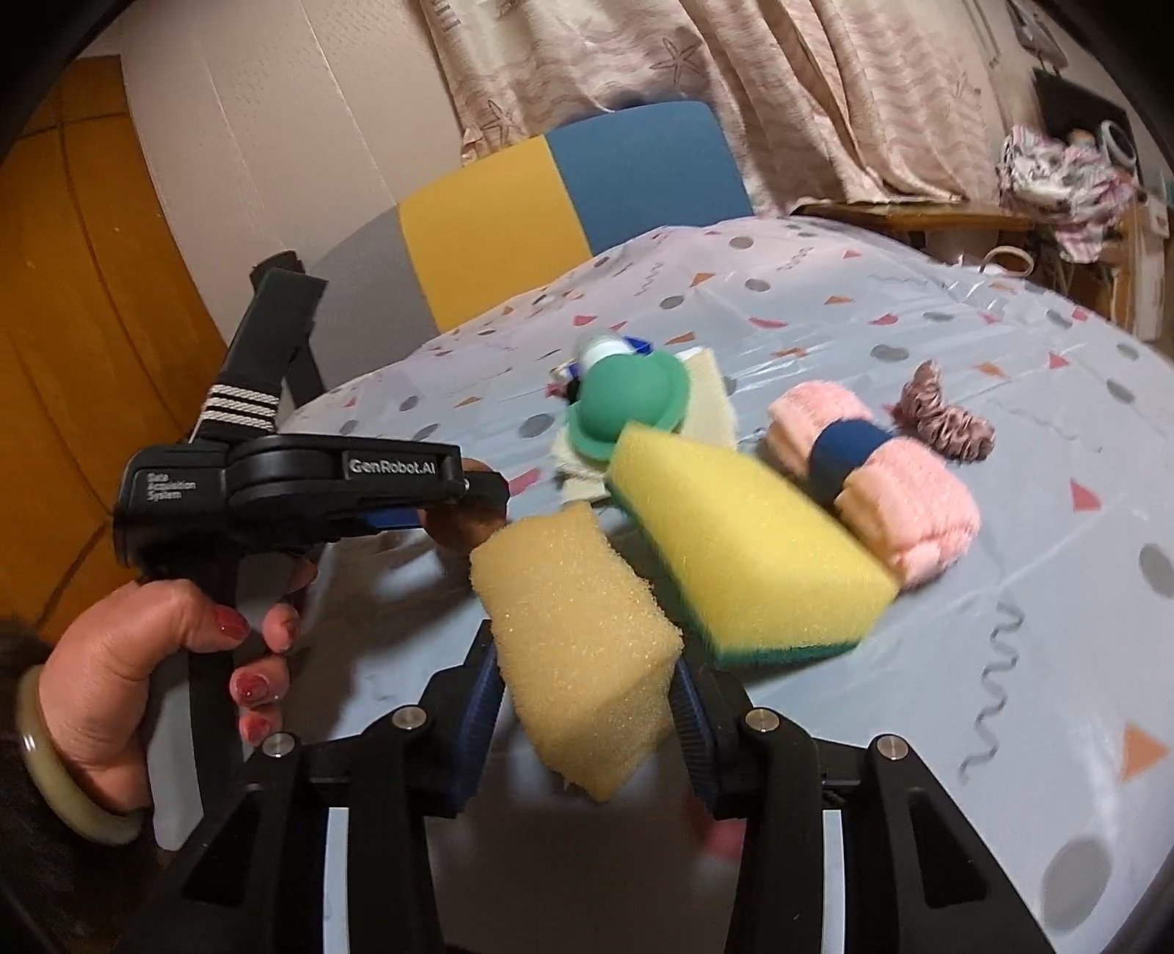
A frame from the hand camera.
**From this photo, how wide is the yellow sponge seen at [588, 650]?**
To fit around the yellow sponge seen at [588, 650], the fingers should spread 4 cm.

